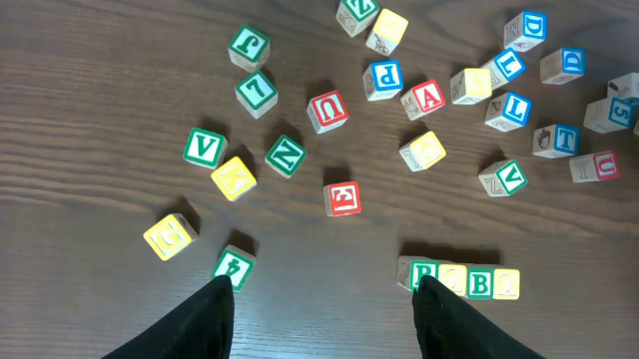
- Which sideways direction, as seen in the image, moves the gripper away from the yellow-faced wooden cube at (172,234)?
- Right.
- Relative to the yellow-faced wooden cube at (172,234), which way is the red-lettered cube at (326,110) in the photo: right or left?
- Right.
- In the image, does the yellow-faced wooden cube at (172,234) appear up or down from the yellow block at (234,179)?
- Down.
